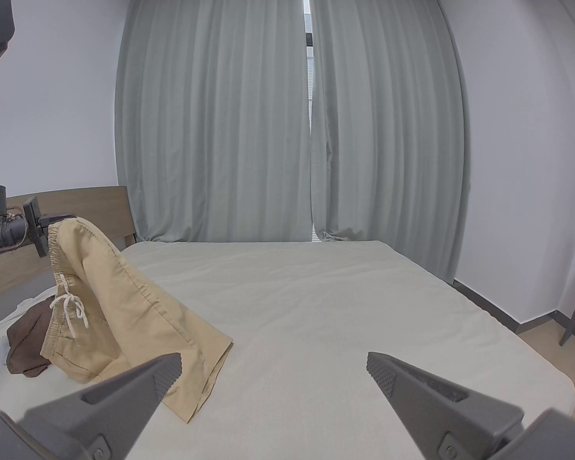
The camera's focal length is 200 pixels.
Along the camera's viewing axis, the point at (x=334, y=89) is 1.24 m out.
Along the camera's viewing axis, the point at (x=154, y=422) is 0.21 m out.
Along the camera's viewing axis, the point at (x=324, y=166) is 1.37 m out.
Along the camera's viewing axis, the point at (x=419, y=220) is 1.42 m out.
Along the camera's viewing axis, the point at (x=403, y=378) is 0.06 m out.
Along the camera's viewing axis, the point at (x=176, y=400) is 0.26 m out.
